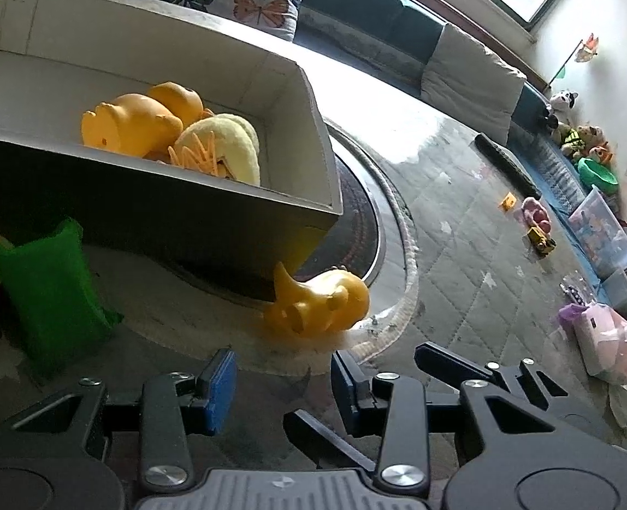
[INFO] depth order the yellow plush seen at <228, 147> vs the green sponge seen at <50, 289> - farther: The yellow plush
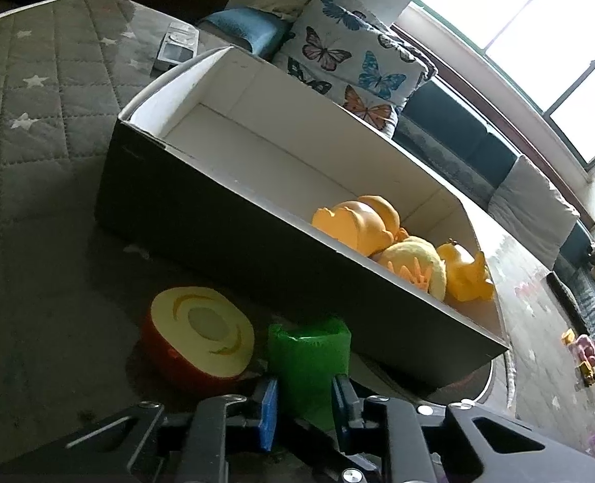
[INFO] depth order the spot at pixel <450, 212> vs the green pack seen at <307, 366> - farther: The spot at pixel <450, 212>
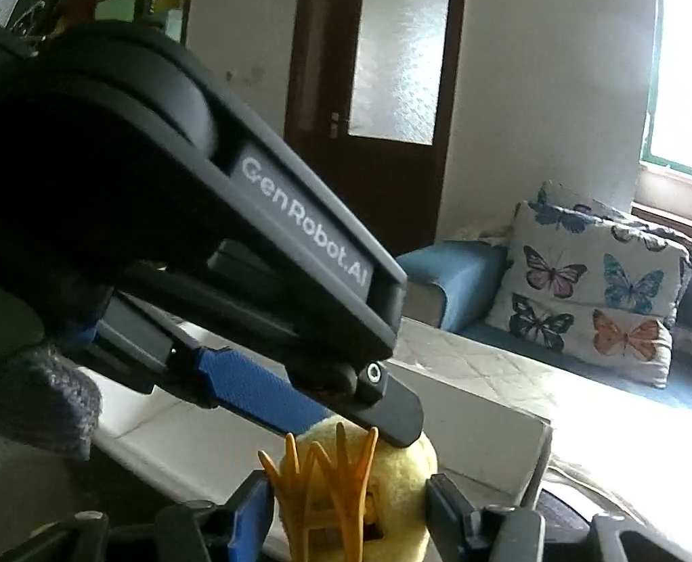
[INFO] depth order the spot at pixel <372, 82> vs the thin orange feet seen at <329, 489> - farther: The spot at pixel <372, 82>
